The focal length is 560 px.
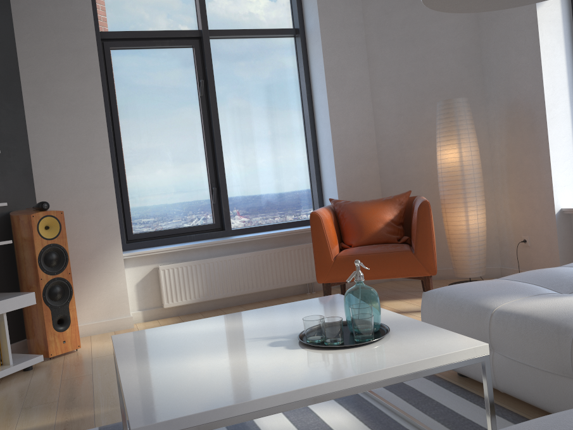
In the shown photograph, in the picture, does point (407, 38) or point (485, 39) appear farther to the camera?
point (407, 38)

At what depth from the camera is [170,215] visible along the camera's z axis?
16.7ft

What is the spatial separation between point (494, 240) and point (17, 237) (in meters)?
3.83

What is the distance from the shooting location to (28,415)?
2824mm

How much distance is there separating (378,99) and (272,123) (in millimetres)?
1031

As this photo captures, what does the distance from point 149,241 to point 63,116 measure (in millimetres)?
1271

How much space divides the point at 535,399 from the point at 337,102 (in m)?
3.50

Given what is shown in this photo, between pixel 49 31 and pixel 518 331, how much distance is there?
3938 mm

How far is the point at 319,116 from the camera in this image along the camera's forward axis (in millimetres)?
5323

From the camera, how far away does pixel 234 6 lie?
528cm

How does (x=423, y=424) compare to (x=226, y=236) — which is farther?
(x=226, y=236)

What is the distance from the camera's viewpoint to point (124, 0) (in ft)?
16.2

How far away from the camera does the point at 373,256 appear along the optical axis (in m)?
4.07

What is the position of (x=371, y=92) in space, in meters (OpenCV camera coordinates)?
(0.79, -1.15, 5.26)

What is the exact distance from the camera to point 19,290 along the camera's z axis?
4095 millimetres

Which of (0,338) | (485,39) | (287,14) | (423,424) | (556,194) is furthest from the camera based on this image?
(287,14)

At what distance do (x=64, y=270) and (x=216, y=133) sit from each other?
1.89m

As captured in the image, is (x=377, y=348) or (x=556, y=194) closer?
(x=377, y=348)

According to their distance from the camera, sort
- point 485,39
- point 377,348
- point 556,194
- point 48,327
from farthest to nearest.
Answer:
1. point 485,39
2. point 556,194
3. point 48,327
4. point 377,348

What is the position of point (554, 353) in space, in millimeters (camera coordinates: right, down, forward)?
(948, 491, 2009)

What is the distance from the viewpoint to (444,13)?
4922 millimetres

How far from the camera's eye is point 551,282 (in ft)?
8.58

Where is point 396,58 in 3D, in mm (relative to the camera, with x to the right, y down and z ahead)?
(1000, -1428, 5134)
